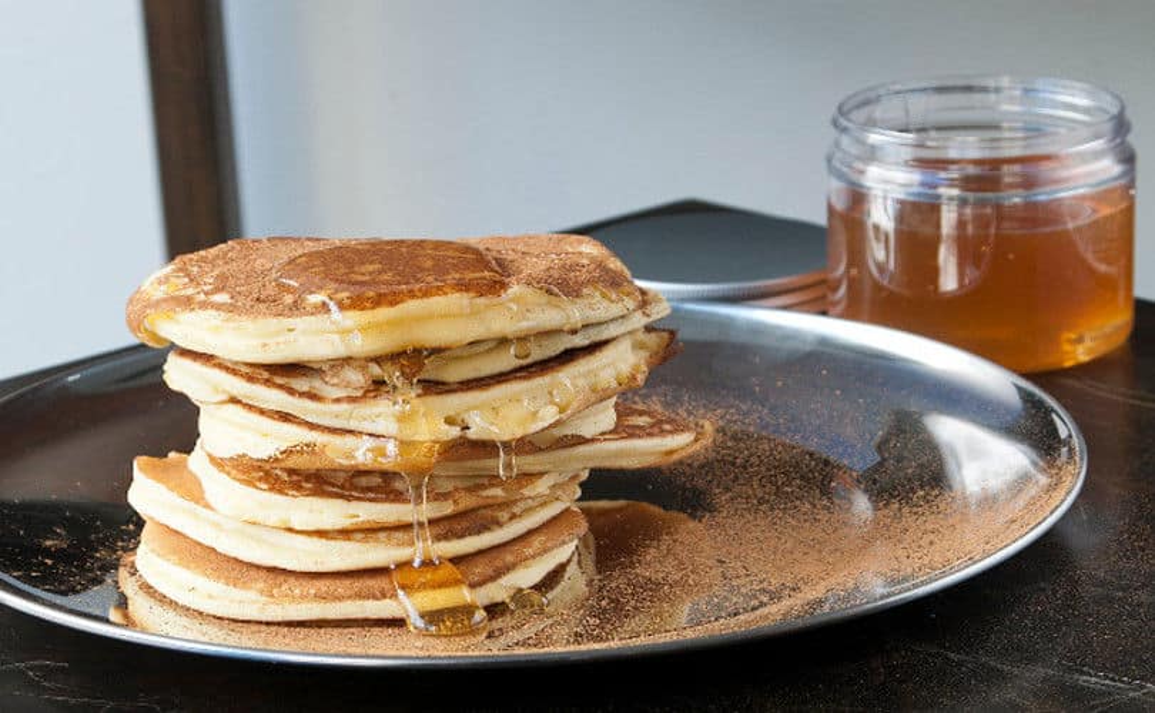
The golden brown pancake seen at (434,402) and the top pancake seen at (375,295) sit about 2.6 centimetres from each other.
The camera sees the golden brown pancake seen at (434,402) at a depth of 51.9 centimetres.
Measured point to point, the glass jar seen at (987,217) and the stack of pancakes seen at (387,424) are 22.5 centimetres apart.
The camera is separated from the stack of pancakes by 51.7 centimetres.
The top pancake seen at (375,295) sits 50.9 centimetres from the camera.
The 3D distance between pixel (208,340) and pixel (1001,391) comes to 20.8 centimetres.
